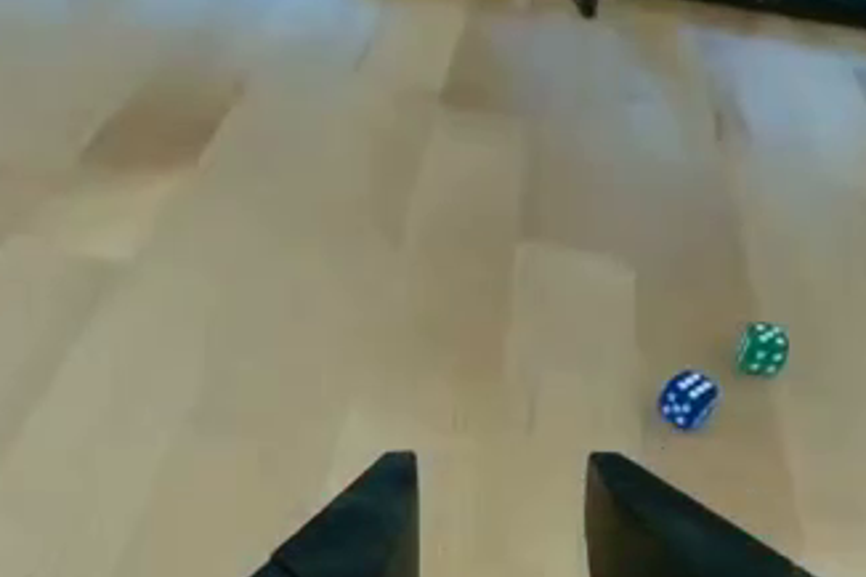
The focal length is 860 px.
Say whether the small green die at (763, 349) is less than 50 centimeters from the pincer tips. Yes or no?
yes
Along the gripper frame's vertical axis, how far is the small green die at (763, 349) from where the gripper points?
down 5.7 centimeters
